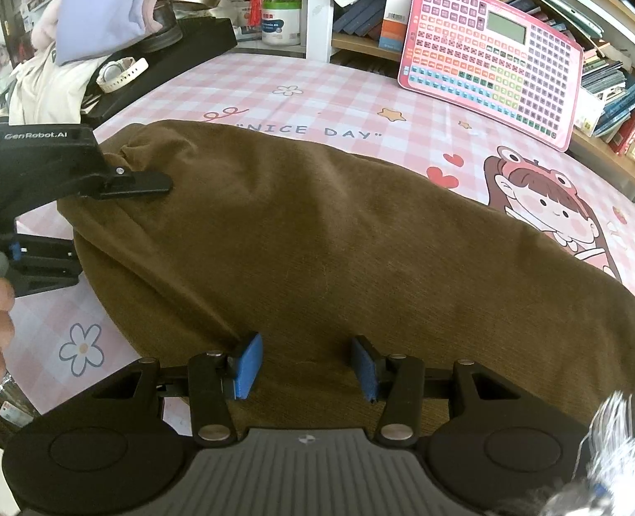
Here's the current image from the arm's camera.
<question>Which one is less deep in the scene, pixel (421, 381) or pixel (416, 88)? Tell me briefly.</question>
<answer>Pixel (421, 381) sits closer.</answer>
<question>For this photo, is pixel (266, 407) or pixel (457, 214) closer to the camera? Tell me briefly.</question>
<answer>Pixel (266, 407) is closer.</answer>
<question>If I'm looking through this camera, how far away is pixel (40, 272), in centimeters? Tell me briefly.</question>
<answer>It's about 13.9 centimetres away.</answer>
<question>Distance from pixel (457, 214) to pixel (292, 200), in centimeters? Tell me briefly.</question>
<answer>It comes to 9.9 centimetres.</answer>
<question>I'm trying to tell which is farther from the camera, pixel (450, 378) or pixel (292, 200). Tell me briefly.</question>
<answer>I think pixel (292, 200).</answer>
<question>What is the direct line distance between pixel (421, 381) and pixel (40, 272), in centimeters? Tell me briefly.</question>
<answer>Just about 21.6 centimetres.</answer>
